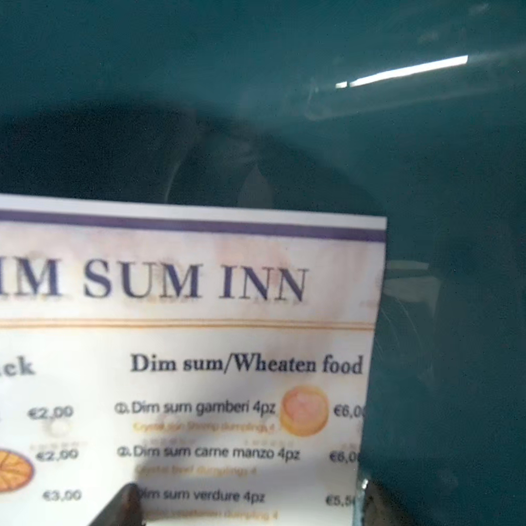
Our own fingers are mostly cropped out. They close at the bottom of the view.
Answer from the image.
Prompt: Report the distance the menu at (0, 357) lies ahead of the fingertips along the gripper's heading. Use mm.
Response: about 6 millimetres

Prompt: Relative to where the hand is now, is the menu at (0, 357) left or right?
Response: left

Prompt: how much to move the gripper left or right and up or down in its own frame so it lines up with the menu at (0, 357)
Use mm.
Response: left: 59 millimetres, up: 41 millimetres

